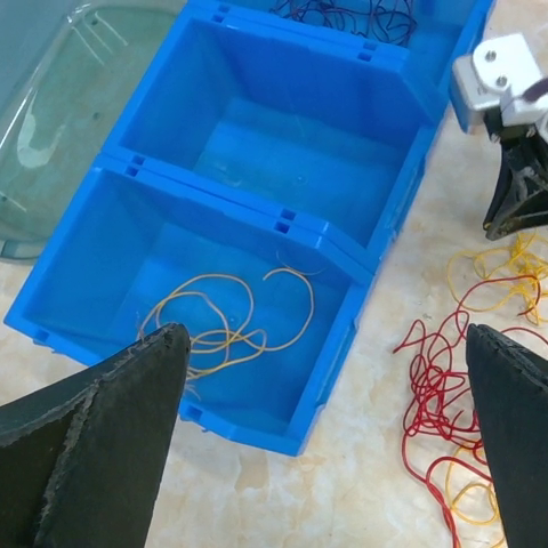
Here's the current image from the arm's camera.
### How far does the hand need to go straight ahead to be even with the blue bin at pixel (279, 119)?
368 millimetres.

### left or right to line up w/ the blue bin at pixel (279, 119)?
Left.

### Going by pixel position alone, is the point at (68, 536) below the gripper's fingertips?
Yes.

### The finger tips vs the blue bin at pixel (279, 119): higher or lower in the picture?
Lower.

